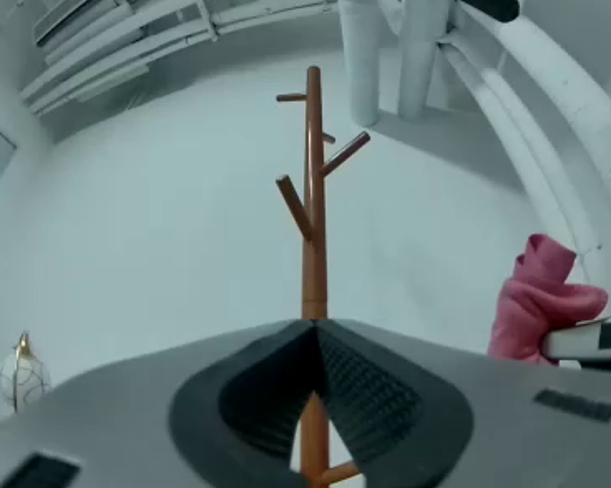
> Relative to pixel (316, 299), how far back does pixel (405, 165) sit? Report lengths in centimetres. Round it.
about 53 centimeters
> Relative to pixel (231, 150), how far back does pixel (170, 117) sit? Report lengths in centimetres. Round it.
about 20 centimeters
> Relative to pixel (342, 10), how far back does pixel (367, 185) sit? Report lengths in centimetres. Round it.
about 29 centimeters
> Tell me if pixel (485, 326) is nearer to the camera than 20 centimeters. Return a boolean.
false
> Length of the straight line joining pixel (316, 299) and pixel (342, 10)? Report lengths in centimetres. Round it.
about 76 centimeters
> Give the 3D distance separating pixel (485, 326) and pixel (367, 185). Report lengths in centimetres. Round it.
about 56 centimeters
